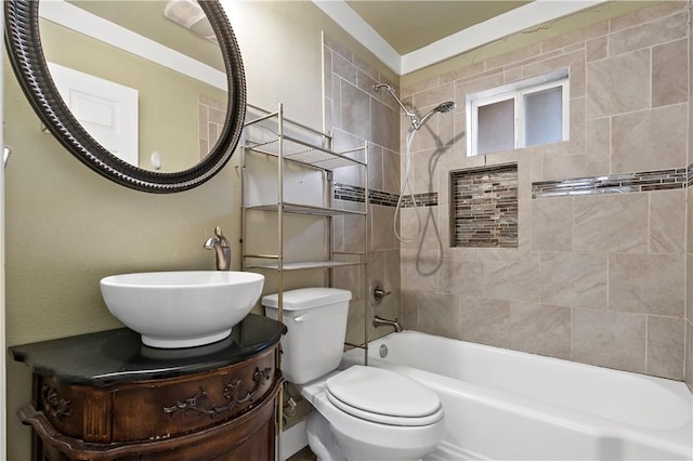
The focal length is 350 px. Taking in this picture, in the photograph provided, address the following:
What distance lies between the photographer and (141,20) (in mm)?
1215

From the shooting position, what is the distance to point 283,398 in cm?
160

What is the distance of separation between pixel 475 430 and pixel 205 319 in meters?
1.26

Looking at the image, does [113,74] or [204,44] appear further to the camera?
[204,44]

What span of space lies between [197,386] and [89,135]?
83 cm

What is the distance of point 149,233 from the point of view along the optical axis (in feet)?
4.10

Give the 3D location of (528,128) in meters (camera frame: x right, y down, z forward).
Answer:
(1.19, -0.66, 2.26)

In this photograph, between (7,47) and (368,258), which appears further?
(368,258)

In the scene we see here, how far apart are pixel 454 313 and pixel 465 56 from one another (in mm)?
1752

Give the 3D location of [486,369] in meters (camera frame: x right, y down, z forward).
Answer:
(0.87, 0.87, 2.17)

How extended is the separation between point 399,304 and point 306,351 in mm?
1201

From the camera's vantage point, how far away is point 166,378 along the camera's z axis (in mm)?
788

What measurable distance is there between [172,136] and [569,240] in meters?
2.07

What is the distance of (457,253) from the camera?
239 cm

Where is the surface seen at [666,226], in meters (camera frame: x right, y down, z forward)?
(1.59, -0.02, 1.73)

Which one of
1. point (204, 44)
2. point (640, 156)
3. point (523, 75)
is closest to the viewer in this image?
point (204, 44)

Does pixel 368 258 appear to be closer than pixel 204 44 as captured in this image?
No

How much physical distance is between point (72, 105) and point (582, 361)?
2565mm

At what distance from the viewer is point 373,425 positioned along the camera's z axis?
1276mm

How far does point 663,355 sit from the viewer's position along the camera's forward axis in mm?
1731

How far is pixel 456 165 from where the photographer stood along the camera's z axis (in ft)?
7.86

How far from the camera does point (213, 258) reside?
1.44m

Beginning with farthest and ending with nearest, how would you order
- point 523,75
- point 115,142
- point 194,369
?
point 523,75 > point 115,142 > point 194,369
